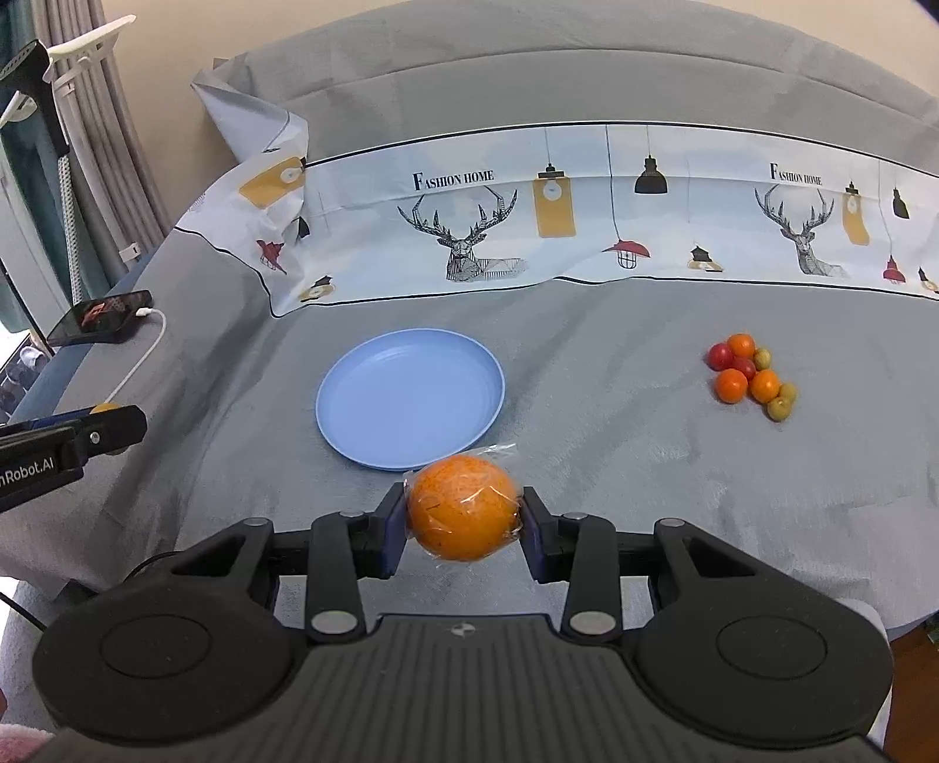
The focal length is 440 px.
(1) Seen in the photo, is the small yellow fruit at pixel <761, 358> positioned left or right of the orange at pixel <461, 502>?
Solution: right
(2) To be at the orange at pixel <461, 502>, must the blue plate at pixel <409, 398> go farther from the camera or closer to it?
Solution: closer
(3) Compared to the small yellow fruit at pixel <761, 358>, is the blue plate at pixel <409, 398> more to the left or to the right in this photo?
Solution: left
